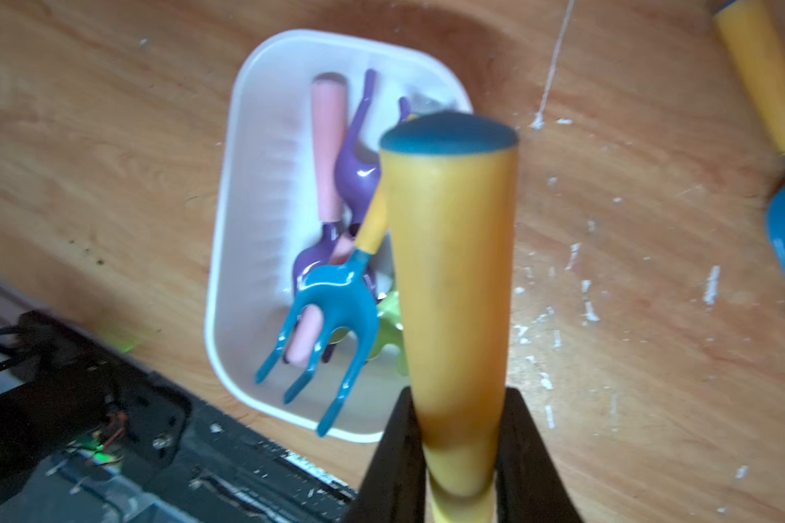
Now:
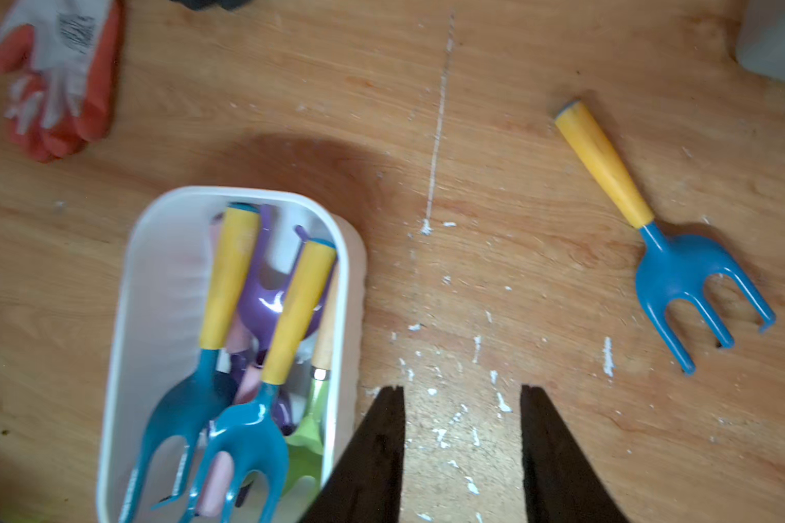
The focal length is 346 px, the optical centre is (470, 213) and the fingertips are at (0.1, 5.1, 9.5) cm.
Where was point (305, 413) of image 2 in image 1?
[390, 289]
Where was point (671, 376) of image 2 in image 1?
[774, 314]
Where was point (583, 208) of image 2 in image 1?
[720, 125]
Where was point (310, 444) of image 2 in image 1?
[393, 318]
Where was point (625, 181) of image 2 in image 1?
out of view
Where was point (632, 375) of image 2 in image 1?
[733, 307]
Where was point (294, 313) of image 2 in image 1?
[393, 189]
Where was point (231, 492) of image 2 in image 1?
[320, 344]
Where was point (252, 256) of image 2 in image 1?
[346, 127]
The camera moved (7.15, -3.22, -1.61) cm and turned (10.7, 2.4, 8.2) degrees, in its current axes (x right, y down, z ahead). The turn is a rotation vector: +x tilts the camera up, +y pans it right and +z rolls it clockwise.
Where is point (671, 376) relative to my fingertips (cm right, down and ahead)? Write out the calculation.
Match in image 1: (774, 314)
Lens distortion: small
With the camera's turn undone = (774, 314) rotated by (-10.7, -2.4, -8.2) degrees = (783, 337)
Disparity in x = 783 − 671 = 112 px
Pixels from centre = 783 − 470 = 313 px
Depth = (focal length × move right − pixels from centre × move ahead) ÷ disparity = (346 × 7.15 − 313 × (-1.61)) ÷ 112 = (2473.9 − (-503.93)) ÷ 112 = 2977.83 ÷ 112 = 26.6 cm
Right of the camera ≈ 15.5 cm
Down from the camera ≈ 11.7 cm
From the fingertips = (right, down, depth) − fingertips = (15.5, 11.7, 26.6) − (0.1, 5.1, 9.5) = (15.4, 6.6, 17.1) cm
Between the fingers? no
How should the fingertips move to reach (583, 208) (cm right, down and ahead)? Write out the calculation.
Match in image 1: (720, 125)
Lens distortion: small
With the camera's turn undone = (720, 125) rotated by (-10.7, -2.4, -8.2) degrees = (680, 161)
Disparity in x = 680 − 583 = 97 px
Pixels from centre = 680 − 470 = 210 px
Depth = (focal length × move right − pixels from centre × move ahead) ÷ disparity = (346 × 7.15 − 210 × (-1.61)) ÷ 97 = (2473.9 − (-338.1)) ÷ 97 = 2812 ÷ 97 = 29.0 cm
Right of the camera = (x − centre x) × depth ÷ focal length = (583 − 470) × 29.0 ÷ 346 = 9.5 cm
Down from the camera = (y − centre y) × depth ÷ focal length = (208 − 213) × 29.0 ÷ 346 = -0.4 cm
From the fingertips = (right, down, depth) − fingertips = (9.5, -0.4, 29.0) − (0.1, 5.1, 9.5) = (9.4, -5.5, 19.5) cm
Between the fingers? no
